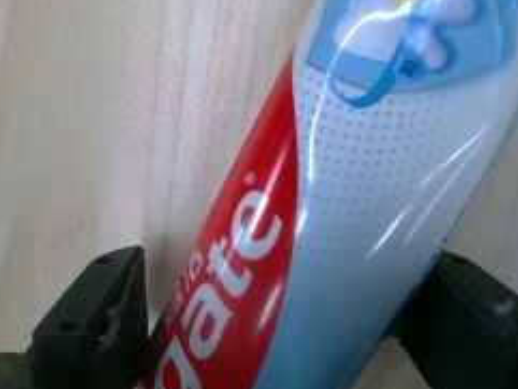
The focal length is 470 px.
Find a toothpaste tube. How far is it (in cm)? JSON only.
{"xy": [420, 69], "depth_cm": 7.4}
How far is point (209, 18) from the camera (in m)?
0.10
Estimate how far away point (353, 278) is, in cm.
7.8
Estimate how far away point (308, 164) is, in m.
0.08
